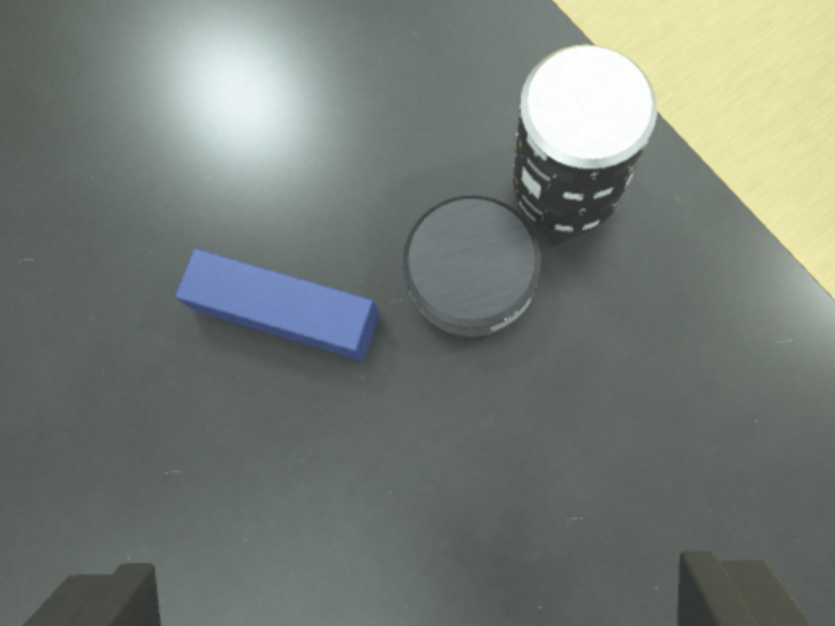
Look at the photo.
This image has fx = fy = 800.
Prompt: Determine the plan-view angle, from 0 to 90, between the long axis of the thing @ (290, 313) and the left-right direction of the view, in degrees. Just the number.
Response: 18

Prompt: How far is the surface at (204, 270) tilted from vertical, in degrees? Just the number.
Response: 90

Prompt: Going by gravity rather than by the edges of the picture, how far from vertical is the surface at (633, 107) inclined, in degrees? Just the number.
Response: 90

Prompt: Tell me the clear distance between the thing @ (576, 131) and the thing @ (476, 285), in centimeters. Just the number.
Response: 1.1

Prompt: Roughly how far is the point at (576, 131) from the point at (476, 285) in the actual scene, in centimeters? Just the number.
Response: 11.2

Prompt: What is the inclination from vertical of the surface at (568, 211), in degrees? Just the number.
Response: 0

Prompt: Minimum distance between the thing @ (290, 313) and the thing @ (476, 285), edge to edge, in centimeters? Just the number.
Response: 2.3

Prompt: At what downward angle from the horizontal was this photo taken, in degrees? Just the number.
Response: 76

